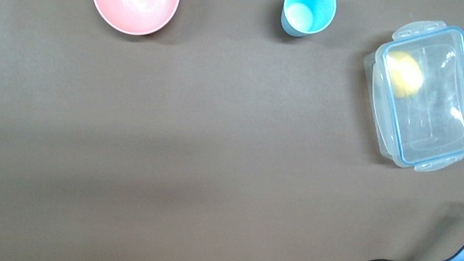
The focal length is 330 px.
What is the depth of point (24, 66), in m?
0.571
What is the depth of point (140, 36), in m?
0.564
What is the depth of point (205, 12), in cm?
55.9
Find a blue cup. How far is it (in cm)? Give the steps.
Position in the image: (309, 1)
Opposite edges: (283, 7), (336, 7)
Span in the image = 336 - 283 = 53 px
True span ≈ 8.4 cm
Distance = focal length × true span / span in the image = 330 × 8.4 / 53 = 52.3 cm
